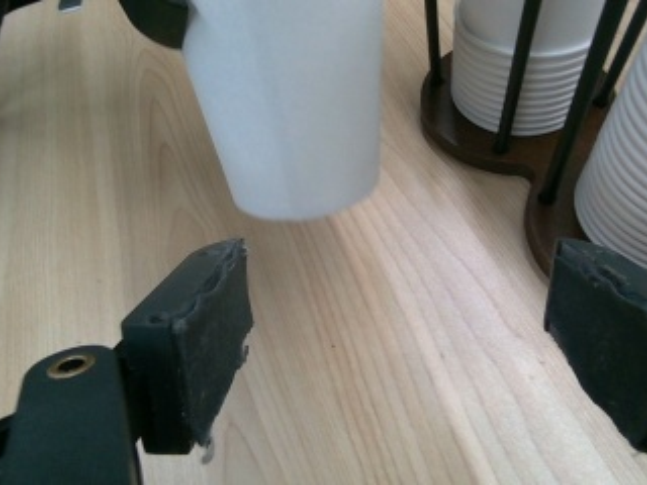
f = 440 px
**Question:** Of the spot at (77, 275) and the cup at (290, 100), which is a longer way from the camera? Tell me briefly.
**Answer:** The spot at (77, 275) is farther.

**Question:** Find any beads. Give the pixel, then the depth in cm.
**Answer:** The camera can't see the beads from here.

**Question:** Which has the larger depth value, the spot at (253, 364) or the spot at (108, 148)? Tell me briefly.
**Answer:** It would be the spot at (108, 148).

